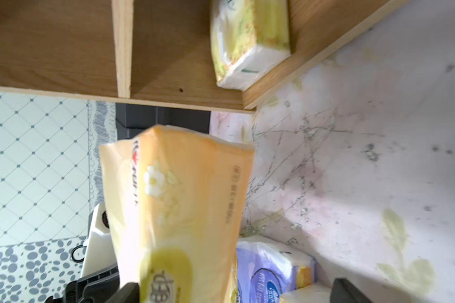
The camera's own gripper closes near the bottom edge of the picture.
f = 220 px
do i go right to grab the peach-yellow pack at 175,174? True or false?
false
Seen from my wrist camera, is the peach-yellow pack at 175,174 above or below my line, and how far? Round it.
Moving 0.05 m up aligns it.
